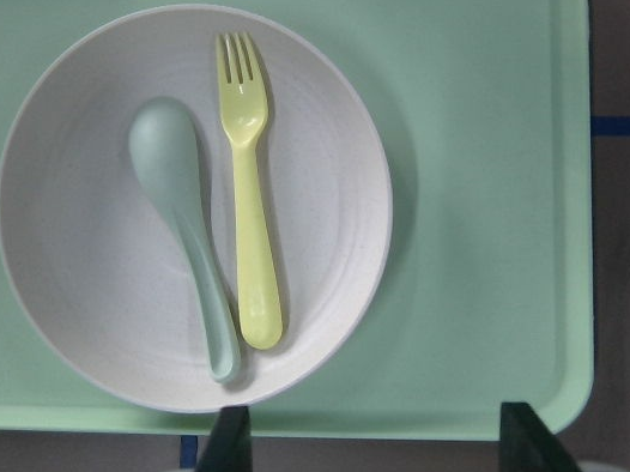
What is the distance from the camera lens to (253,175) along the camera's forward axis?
0.28 m

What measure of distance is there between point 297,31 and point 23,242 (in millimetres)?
179

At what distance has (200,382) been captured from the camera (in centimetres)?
28.8

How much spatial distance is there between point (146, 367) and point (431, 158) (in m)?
0.18

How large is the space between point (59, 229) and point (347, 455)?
194 millimetres

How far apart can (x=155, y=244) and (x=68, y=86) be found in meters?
0.09

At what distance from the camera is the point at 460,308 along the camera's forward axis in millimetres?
286

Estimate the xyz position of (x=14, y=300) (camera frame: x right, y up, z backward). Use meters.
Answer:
(-0.166, -0.035, -0.312)

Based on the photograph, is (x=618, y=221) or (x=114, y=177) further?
(x=114, y=177)

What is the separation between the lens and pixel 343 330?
270 mm

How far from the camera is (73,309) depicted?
0.30m

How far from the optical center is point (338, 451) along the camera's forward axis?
0.971ft

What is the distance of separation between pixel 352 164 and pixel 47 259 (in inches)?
6.57

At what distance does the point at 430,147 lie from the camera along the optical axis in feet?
0.94

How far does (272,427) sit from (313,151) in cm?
14.4

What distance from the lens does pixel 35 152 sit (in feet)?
0.94

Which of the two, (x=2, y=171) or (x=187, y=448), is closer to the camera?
(x=2, y=171)

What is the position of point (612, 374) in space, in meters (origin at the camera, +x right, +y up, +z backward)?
(0.152, -0.071, -0.280)

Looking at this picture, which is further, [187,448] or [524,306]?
[187,448]

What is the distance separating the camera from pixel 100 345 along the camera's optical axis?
295mm

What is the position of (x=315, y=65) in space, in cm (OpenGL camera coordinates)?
(0.0, 8.3, -26.9)
